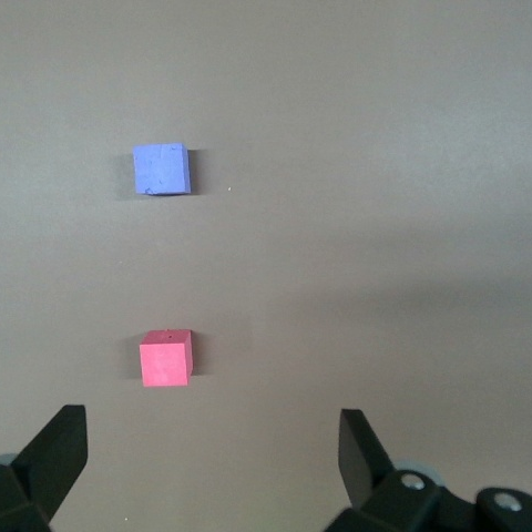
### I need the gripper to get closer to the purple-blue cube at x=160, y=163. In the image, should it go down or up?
Up.

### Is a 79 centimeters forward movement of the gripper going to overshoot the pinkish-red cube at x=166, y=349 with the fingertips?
Yes.

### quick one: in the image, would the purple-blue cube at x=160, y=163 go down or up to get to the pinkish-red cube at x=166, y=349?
Down.

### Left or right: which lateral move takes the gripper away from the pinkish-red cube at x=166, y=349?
Right.

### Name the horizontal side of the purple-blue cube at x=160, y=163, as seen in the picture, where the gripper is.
Right.

